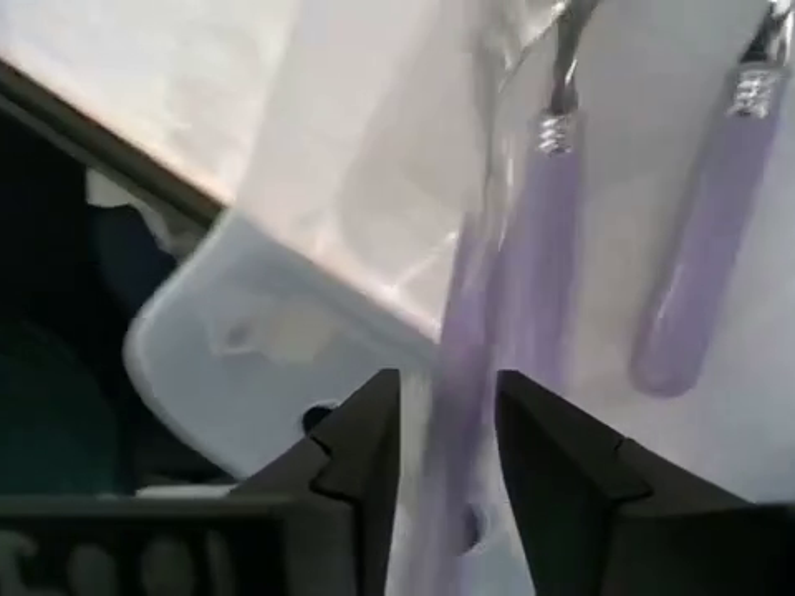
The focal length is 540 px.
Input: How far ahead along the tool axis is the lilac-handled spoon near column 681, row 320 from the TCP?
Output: ~0.046 meters
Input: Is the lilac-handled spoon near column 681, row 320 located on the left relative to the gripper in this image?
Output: No
